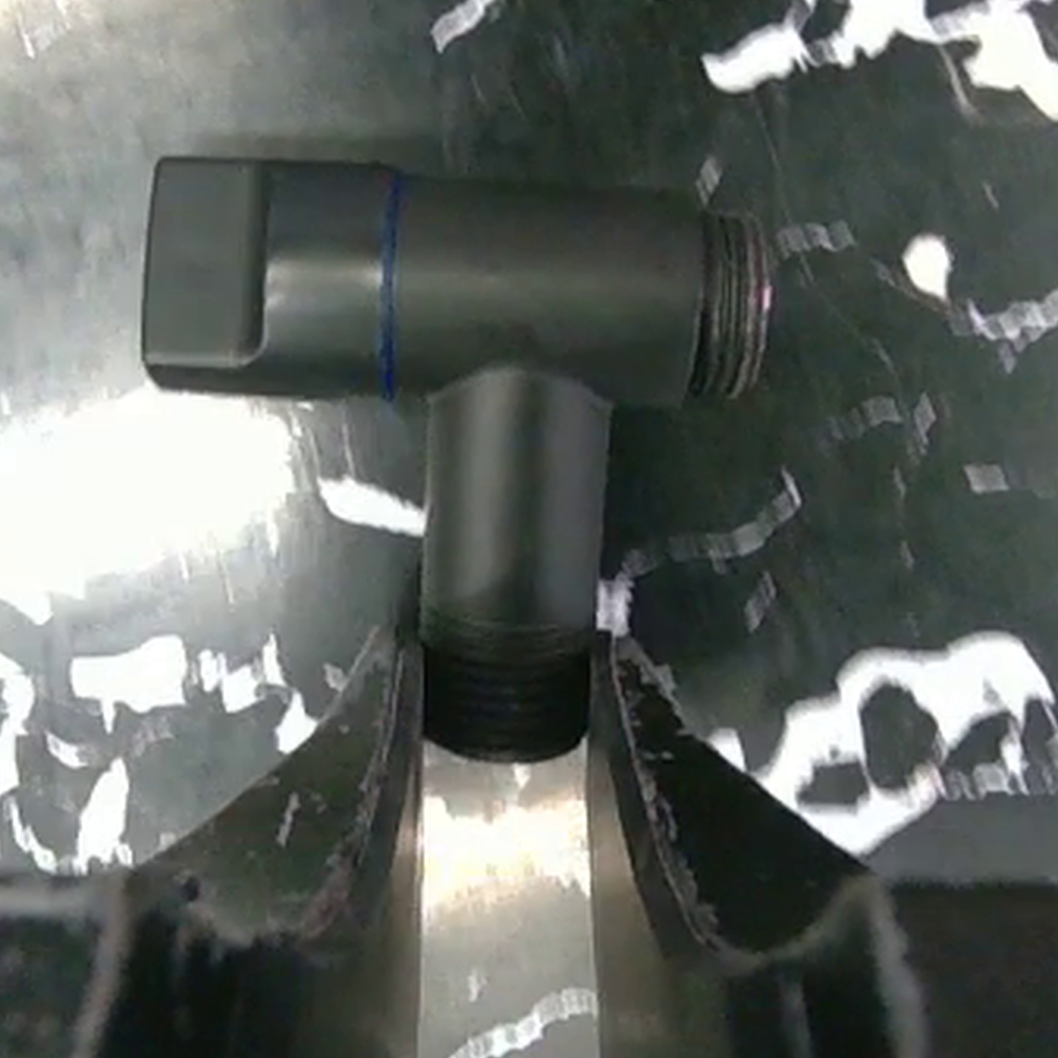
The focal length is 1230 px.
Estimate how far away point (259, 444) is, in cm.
15.0
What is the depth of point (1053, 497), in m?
0.158
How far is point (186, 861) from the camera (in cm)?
7.9
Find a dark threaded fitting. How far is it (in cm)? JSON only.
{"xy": [739, 293], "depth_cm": 12.9}
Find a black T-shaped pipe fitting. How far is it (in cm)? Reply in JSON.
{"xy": [535, 309], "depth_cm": 12.5}
